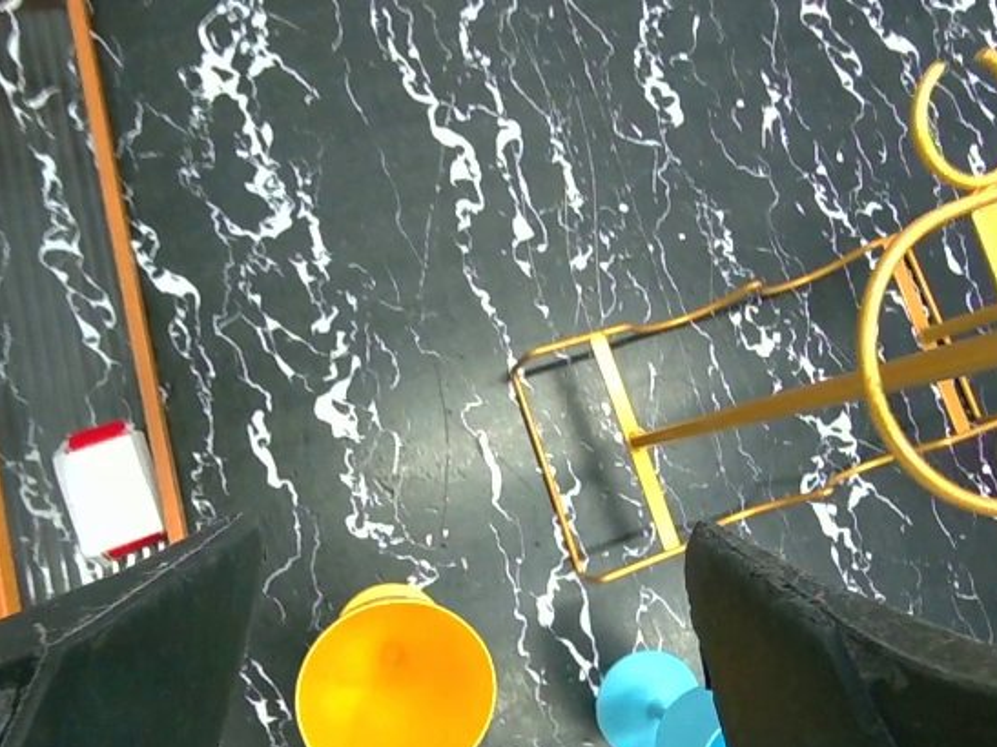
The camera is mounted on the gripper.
**How far forward is the yellow cup at (396, 682), measured from the fingertips along where the gripper points?**
About 7.3 centimeters.

**What is the lateral distance, with direction, from the gripper tips to the yellow cup at (396, 682)?**
4.5 centimeters to the left.

